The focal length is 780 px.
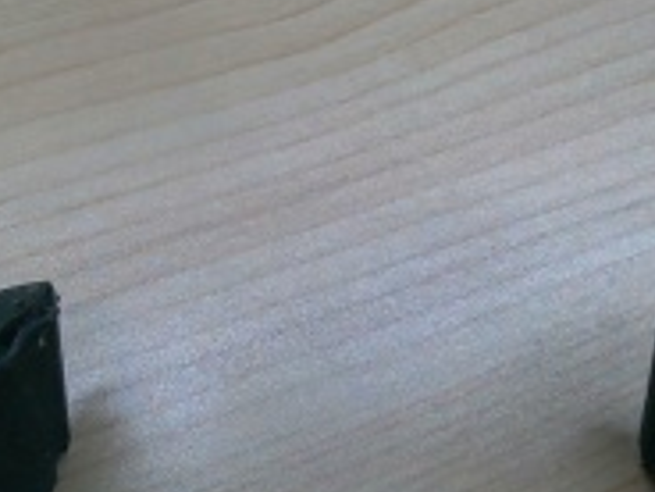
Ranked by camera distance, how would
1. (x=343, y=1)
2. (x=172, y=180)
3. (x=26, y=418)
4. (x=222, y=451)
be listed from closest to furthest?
(x=26, y=418)
(x=222, y=451)
(x=172, y=180)
(x=343, y=1)

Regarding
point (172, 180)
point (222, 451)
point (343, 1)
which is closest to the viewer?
point (222, 451)

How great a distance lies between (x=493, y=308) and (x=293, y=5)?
0.068m

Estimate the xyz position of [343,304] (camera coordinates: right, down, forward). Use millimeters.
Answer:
(2, 9, 113)

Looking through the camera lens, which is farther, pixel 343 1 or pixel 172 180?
pixel 343 1

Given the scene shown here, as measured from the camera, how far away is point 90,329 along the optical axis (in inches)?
4.26

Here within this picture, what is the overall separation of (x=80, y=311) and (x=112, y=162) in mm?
27

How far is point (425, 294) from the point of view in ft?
0.375

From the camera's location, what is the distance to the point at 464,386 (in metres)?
0.107

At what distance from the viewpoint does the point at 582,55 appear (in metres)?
0.141

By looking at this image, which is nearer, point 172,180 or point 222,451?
point 222,451

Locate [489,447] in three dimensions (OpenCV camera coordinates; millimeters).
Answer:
(21, 27, 103)

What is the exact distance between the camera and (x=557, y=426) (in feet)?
0.344

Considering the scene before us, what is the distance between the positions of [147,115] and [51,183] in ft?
0.065

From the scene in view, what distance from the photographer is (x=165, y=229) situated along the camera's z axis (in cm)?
11.7

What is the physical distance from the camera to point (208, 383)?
105mm

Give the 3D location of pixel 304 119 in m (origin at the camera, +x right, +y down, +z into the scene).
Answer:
(-0.004, -0.021, 0.130)

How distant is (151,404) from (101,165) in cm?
4.2

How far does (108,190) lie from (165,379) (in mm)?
34

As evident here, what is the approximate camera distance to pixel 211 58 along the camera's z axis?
0.447 ft

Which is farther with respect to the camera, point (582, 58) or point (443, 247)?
point (582, 58)

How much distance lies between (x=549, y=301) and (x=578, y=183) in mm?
22

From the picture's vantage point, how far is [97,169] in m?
0.123
